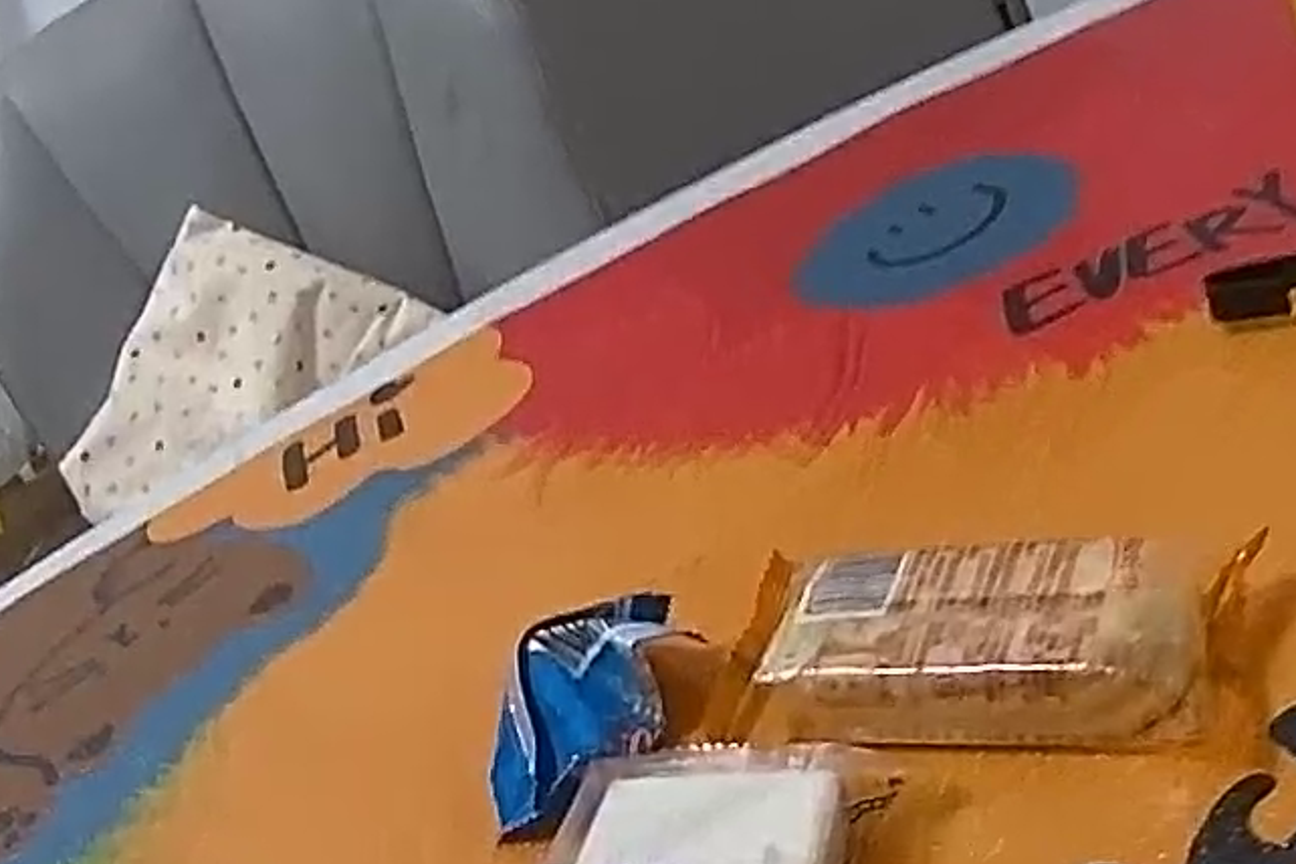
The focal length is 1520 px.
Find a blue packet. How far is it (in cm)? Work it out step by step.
Pixel: (576, 703)
Edge pixels: (501, 713), (664, 719)
Size in the image = sqrt((664 - 501)^2 + (719 - 713)^2) = 163 px
Actual size: about 3.3 cm
Depth = focal length * actual size / size in the image = 1520 * 3.3 / 163 = 30.8 cm
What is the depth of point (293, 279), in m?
1.011
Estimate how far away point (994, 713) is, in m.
0.268
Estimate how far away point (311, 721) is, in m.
0.391
